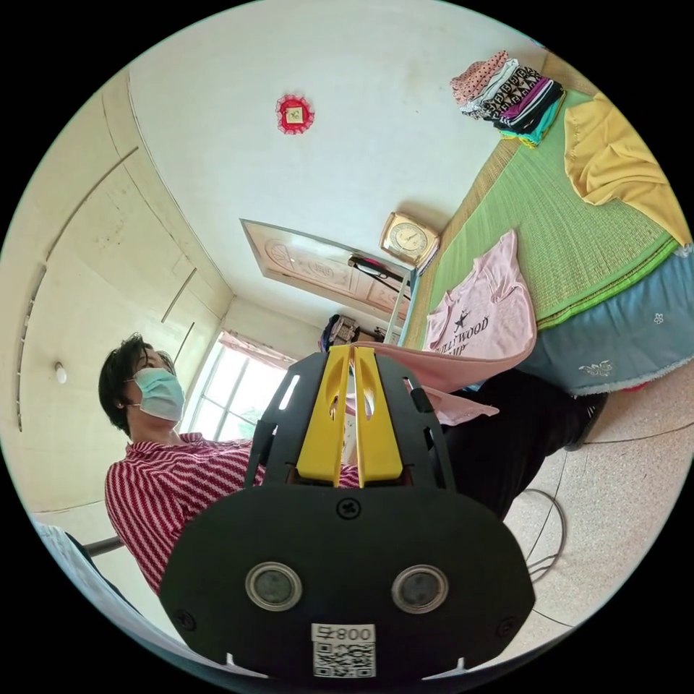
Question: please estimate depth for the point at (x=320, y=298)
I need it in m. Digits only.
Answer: 2.67

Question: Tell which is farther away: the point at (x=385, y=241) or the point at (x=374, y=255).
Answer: point at (x=374, y=255)

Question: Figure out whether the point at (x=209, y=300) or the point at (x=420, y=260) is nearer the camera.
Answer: point at (x=420, y=260)

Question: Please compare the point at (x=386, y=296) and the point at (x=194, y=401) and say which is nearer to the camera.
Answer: point at (x=386, y=296)

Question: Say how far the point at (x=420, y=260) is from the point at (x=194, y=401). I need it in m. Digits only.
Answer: 4.24

